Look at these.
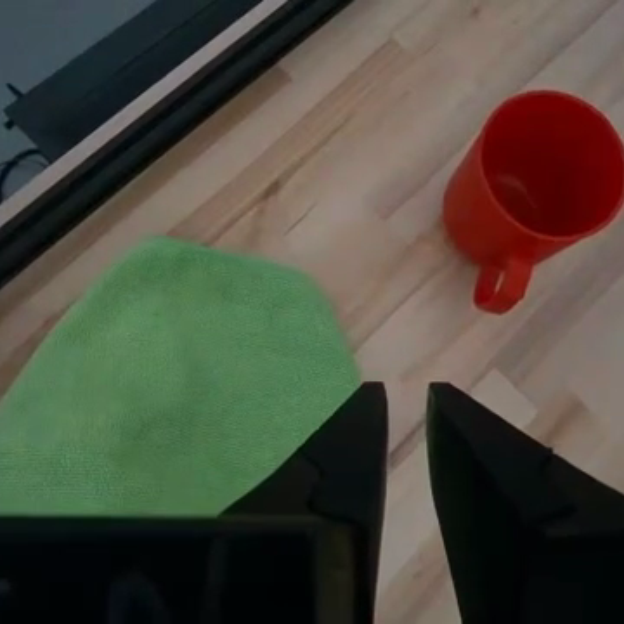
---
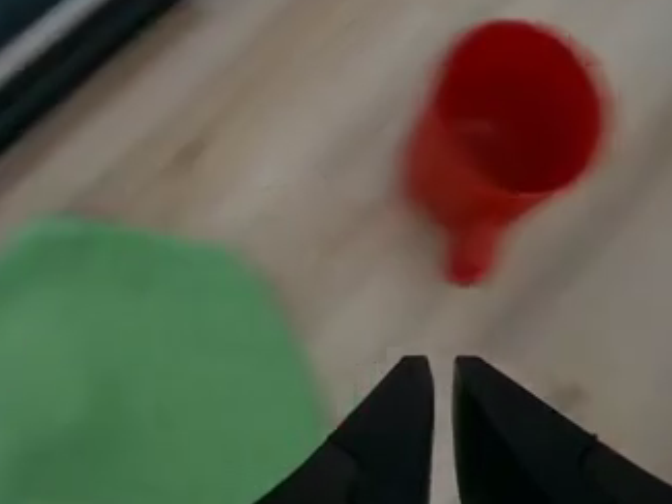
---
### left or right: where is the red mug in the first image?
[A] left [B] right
[B]

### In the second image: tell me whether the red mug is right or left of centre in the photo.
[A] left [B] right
[B]

